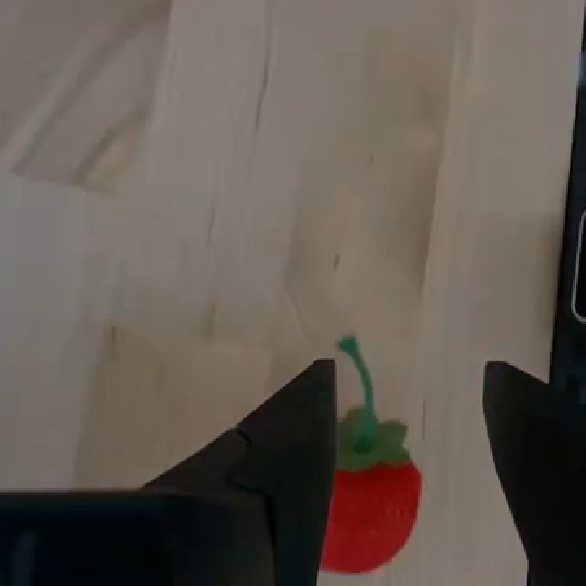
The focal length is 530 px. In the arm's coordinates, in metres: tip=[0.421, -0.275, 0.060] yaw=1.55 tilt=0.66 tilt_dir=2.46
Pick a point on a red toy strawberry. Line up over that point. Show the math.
Red toy strawberry: at (371, 500)
Going straight down, the gripper lands at: (315, 387)
Gap right in the picture: about 0.005 m
Gap up in the picture: about -0.028 m
Picture right, in the arm's axes = (cos(yaw), sin(yaw)) = (cos(1.55), sin(1.55)) = (0.021, 1.000)
Picture up, in the arm's axes = (-sin(yaw), cos(yaw)) = (-1.000, 0.021)
Move = gap right * picture right + gap up * picture up = 0.005 * (0.021, 1.000) + (-0.028) * (-1.000, 0.021) = (0.028, 0.004) m
New position = tip + move = (0.421, -0.275) + (0.028, 0.004) = (0.449, -0.271) m
Distance to move = sqrt(0.028^2 + 0.004^2) = 0.028 m
Lined up before moving (within 0.02 m)? 0.028 >= 0.02, so no
